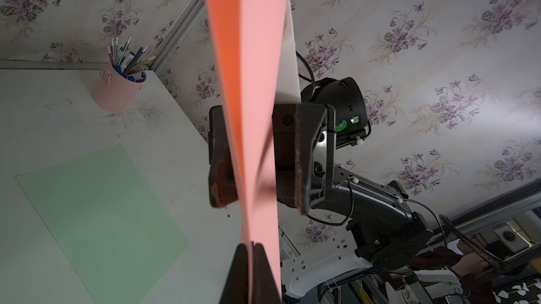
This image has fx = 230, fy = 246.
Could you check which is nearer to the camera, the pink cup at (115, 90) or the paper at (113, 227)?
The paper.
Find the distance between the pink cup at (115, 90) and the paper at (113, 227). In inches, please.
12.2 inches.
